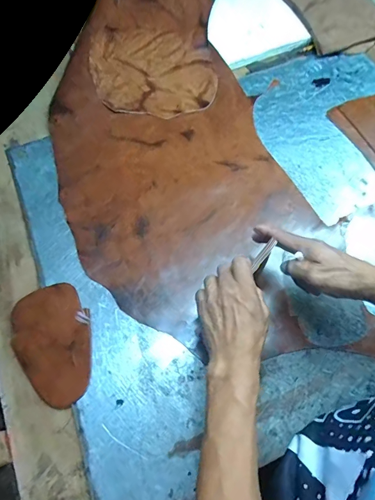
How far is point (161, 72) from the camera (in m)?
0.713
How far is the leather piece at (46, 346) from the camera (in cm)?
49.7
